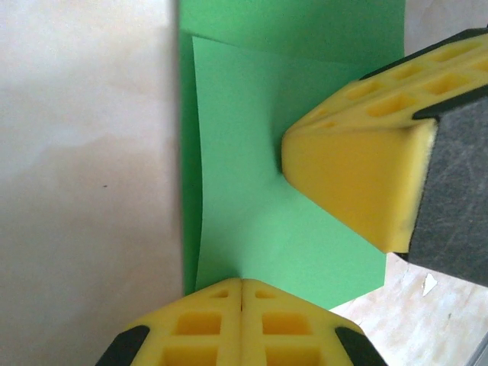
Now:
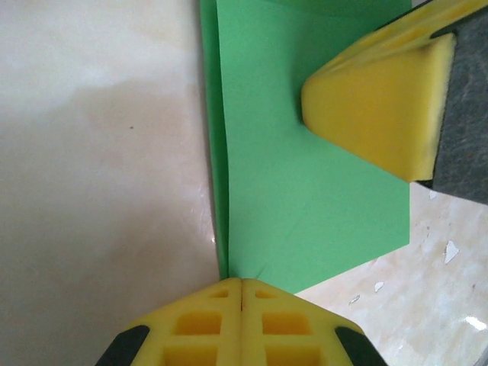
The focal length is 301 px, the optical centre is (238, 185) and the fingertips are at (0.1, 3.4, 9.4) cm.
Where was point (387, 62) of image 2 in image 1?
[372, 135]
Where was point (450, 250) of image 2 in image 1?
[428, 282]
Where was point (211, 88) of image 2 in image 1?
[187, 137]
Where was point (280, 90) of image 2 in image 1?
[259, 139]
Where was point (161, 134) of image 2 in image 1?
[136, 191]
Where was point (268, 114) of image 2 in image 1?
[250, 164]
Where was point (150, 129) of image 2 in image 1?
[125, 186]
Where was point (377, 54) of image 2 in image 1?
[359, 120]
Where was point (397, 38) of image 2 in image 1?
[381, 102]
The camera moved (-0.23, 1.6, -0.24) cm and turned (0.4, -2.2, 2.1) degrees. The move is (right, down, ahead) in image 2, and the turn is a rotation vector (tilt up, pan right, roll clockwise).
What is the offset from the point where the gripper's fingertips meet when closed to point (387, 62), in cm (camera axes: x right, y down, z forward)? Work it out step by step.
In image 1: (372, 135)
Lens distortion: small
With the camera's turn undone = (372, 135) rotated by (-0.4, 2.2, -2.1) degrees = (384, 131)
Shift in y = 131 - 62 = 69 px
Pixels from centre = 131 - 185 = -54 px
Depth = (focal length * move down - pixels from centre * move ahead) / shift = (301 * 1.6 - (-54) * (-0.24)) / 69 = (481.6 - 12.96) / 69 = 468.64 / 69 = 6.8 cm
Right of the camera = (x - centre x) * depth / focal length = (387 - 238) * 6.8 / 301 = 3.4 cm
Down from the camera = (y - centre y) * depth / focal length = (62 - 185) * 6.8 / 301 = -2.8 cm
Offset = (right, down, depth) - fingertips = (3.4, -2.8, 6.8) - (0.1, 3.4, 9.4) = (3.3, -6.2, -2.6) cm
Between the fingers? no
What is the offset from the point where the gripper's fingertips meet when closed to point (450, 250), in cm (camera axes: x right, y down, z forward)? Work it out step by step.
In image 1: (428, 282)
Lens distortion: small
With the camera's turn undone = (428, 282) rotated by (-0.4, 2.2, -2.1) degrees = (449, 279)
Shift in y = 279 - 250 = 29 px
Pixels from centre = 279 - 185 = 94 px
Depth = (focal length * move down - pixels from centre * move ahead) / shift = (301 * 1.6 - 94 * (-0.24)) / 29 = (481.6 - (-22.56)) / 29 = 504.16 / 29 = 17.4 cm
Right of the camera ≈ 12.4 cm
Down from the camera ≈ 3.8 cm
Offset = (right, down, depth) - fingertips = (12.4, 3.8, 17.4) - (0.1, 3.4, 9.4) = (12.3, 0.4, 8.0) cm
Between the fingers? no
